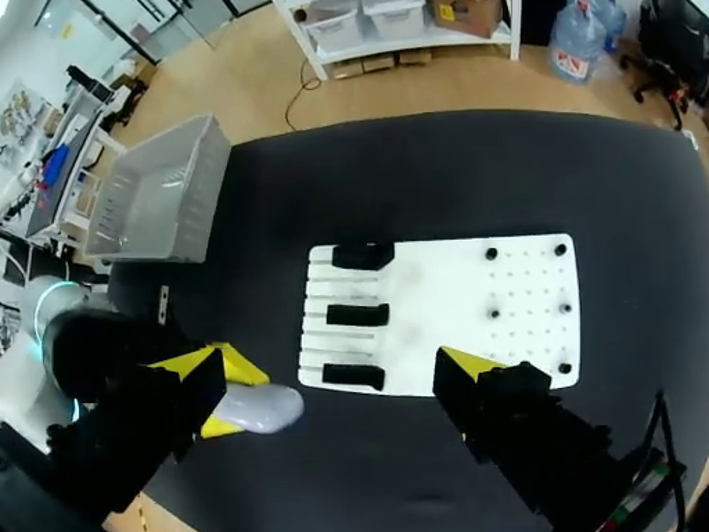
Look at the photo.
| the spot at <236, 448> vs the case at <262, 406> depth delta | 15.8 cm |
| the spot at <255, 115> z distance from camera | 155.6 cm |
| range to the spot at <326, 482> | 26.4 cm |
| depth at the spot at <234, 187> | 41.1 cm |
| the spot at <411, 179> z-depth | 33.0 cm |
| range the case at <262, 406> to the spot at <326, 482> | 20.8 cm |
| the spot at <236, 448> distance from the spot at <411, 179> | 40.3 cm |
